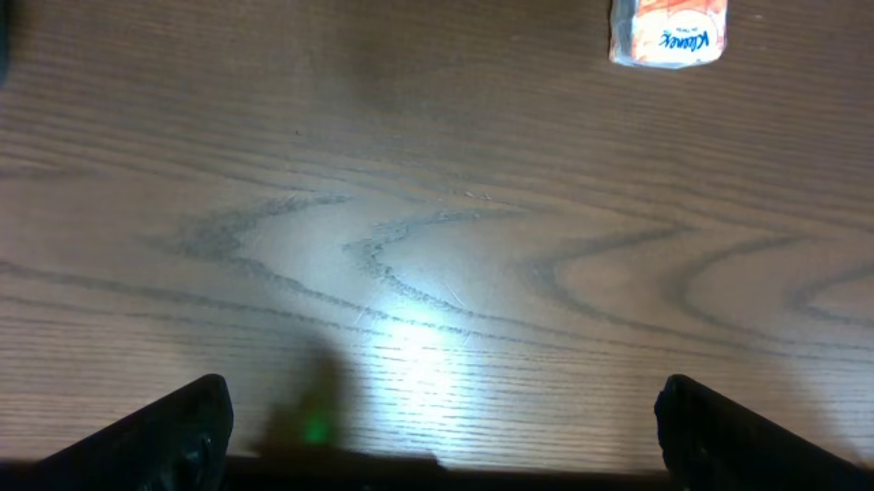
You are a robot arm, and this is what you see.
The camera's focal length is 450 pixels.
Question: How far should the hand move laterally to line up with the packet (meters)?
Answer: Close to 0.119 m right.

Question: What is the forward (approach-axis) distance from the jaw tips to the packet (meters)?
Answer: 0.182 m from the fingertips.

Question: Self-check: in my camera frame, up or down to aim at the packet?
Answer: Direction: up.

